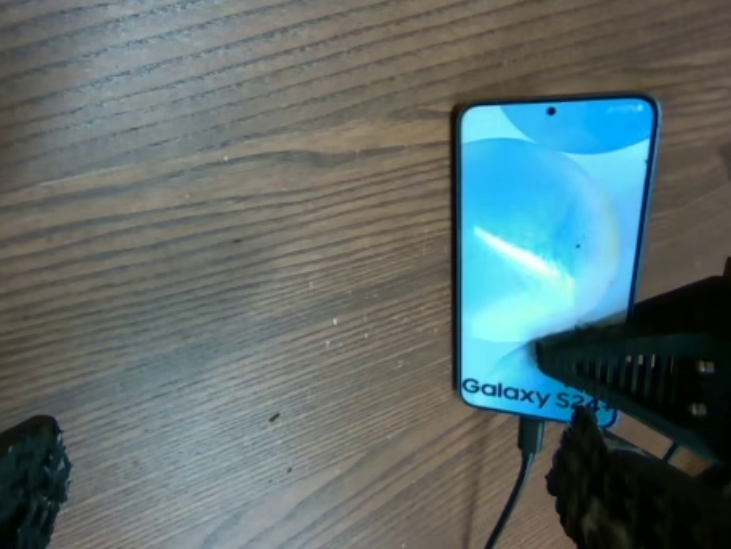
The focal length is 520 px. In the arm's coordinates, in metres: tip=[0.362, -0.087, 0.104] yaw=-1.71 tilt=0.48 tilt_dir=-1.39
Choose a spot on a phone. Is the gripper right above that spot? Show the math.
Phone: at (554, 155)
Where the gripper would land: (182, 268)
Error right in the picture: about 0.151 m
Error up in the picture: about 0.038 m
Picture right, in the arm's axes = (cos(yaw), sin(yaw)) = (cos(-1.71), sin(-1.71)) = (-0.139, -0.990)
Picture up, in the arm's axes = (-sin(yaw), cos(yaw)) = (0.990, -0.139)
Move = error right * picture right + error up * picture up = 0.151 * (-0.139, -0.990) + 0.038 * (0.990, -0.139) = (0.017, -0.155) m
Target = tip + move = (0.362, -0.087) + (0.017, -0.155) = (0.379, -0.242) m
Distance to move = sqrt(0.017^2 + (-0.155)^2) = 0.156 m
Lined up (within 0.02 m)? 0.156 >= 0.02, so no
